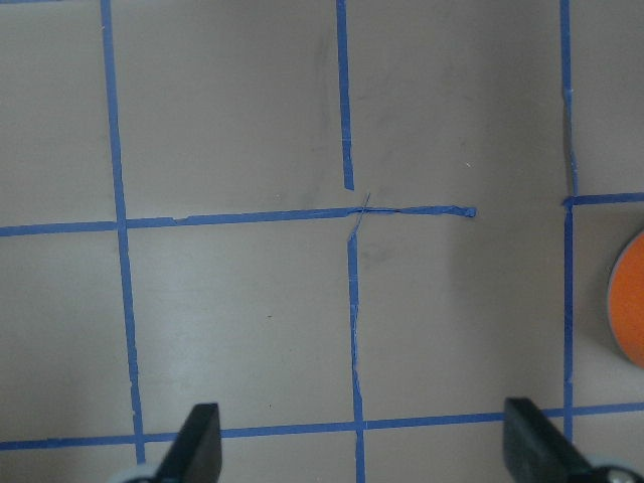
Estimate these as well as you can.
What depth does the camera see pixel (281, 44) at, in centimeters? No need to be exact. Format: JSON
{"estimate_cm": 48}

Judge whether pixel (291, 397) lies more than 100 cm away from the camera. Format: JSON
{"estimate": false}

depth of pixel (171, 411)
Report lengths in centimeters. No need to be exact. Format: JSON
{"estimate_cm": 52}

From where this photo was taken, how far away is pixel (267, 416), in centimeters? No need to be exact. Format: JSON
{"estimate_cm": 52}

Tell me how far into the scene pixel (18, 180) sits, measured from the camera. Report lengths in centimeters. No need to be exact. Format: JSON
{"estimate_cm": 49}

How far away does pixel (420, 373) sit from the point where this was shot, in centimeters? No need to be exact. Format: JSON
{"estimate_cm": 52}

